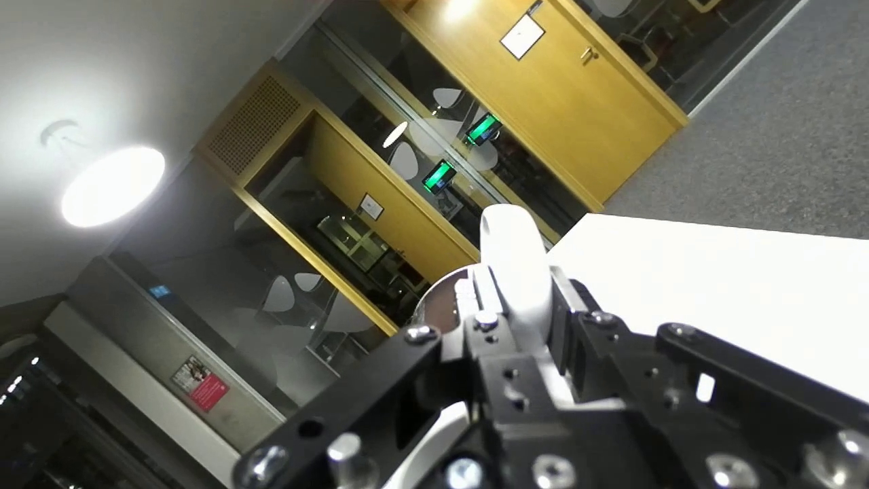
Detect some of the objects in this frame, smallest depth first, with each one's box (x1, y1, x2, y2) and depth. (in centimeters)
1. round ceiling lamp: [61, 147, 165, 228], 259.0 cm
2. white paper sign: [501, 14, 544, 59], 388.6 cm
3. wooden door: [383, 0, 686, 211], 392.4 cm
4. white chair: [468, 141, 498, 171], 395.8 cm
5. white chair: [433, 88, 464, 109], 399.2 cm
6. white chair: [389, 141, 419, 181], 406.1 cm
7. red poster: [172, 357, 229, 412], 408.2 cm
8. white chair: [294, 272, 324, 292], 410.4 cm
9. white chair: [260, 275, 295, 312], 411.2 cm
10. white chair: [322, 291, 372, 333], 415.2 cm
11. wooden door: [306, 115, 477, 283], 427.5 cm
12. white paper sign: [360, 194, 384, 220], 445.2 cm

